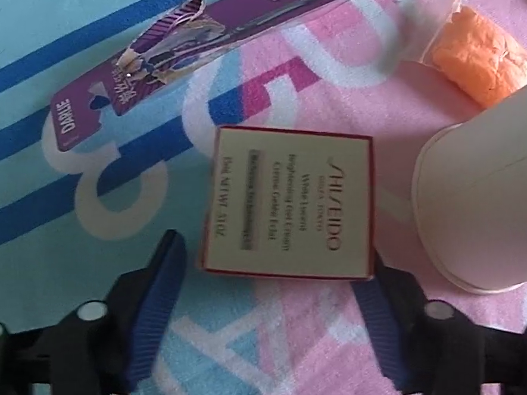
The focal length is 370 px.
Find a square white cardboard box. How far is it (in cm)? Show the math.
Location: (292, 212)
Edge pixels: (210, 197), (372, 210)
Size in pixels = sqrt((372 - 210)^2 + (210 - 197)^2) = 163 px
Physical size ≈ 4.2 cm
Depth = focal length * physical size / size in pixels = 370 * 4.2 / 163 = 9.5 cm
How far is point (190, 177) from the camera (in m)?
0.136
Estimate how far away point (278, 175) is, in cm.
9.5
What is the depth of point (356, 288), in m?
0.108
